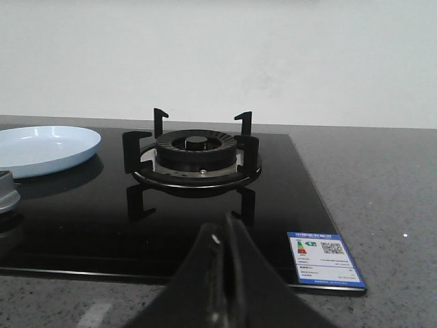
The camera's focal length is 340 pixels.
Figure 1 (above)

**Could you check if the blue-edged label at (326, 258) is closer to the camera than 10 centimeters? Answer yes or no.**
no

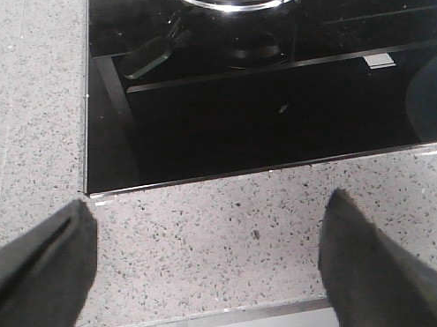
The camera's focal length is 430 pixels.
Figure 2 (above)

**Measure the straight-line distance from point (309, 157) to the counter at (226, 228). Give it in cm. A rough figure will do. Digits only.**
8

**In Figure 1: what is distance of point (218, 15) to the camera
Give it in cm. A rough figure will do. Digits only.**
65

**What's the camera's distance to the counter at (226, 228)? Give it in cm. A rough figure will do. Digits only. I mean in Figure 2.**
28

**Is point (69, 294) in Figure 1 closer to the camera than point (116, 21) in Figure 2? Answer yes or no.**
yes

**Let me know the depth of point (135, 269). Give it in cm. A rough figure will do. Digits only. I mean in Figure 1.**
25

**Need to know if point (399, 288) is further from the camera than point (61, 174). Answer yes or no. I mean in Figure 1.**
no

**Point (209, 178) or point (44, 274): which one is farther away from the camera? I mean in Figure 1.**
point (209, 178)

